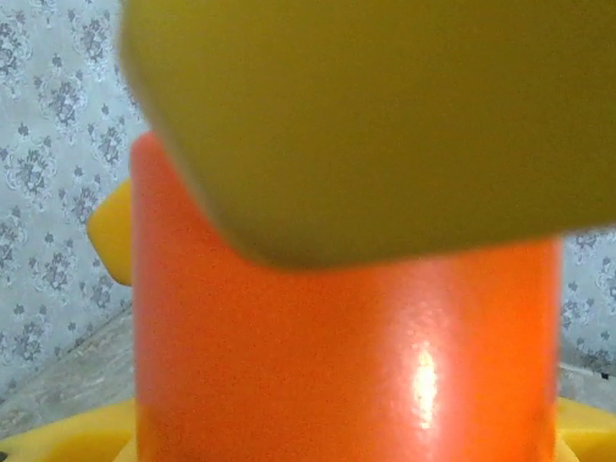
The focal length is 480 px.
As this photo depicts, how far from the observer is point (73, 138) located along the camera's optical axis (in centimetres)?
59.3

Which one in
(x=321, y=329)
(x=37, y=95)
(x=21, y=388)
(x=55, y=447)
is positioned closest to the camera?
(x=321, y=329)

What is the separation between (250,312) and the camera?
51 millimetres

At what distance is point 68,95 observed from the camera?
57.4 centimetres

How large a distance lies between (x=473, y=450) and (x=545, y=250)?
2.4cm

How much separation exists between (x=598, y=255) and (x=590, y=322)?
0.104 meters

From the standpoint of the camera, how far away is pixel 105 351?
62.4 cm

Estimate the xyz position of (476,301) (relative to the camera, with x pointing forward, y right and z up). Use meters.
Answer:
(0.050, 0.018, -0.007)

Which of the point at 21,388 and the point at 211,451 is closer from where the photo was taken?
the point at 211,451

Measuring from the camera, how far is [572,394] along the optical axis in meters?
0.558

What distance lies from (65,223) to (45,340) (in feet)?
0.484

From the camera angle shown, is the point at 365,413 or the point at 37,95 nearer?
the point at 365,413

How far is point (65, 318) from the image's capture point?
0.633 meters

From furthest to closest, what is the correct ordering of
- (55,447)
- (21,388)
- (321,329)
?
(21,388) > (55,447) > (321,329)

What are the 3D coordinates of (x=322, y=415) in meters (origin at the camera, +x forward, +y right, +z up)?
(0.050, 0.002, -0.019)

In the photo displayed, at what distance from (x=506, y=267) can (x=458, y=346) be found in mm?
10

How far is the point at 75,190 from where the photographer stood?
0.609m

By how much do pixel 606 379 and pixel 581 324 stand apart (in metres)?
0.079

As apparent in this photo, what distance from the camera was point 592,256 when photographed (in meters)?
0.599

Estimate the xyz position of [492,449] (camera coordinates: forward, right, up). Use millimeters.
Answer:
(52, 20, -24)

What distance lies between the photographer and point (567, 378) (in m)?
0.582

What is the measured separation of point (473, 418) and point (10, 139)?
1.919 feet

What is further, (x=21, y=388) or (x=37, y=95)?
(x=21, y=388)
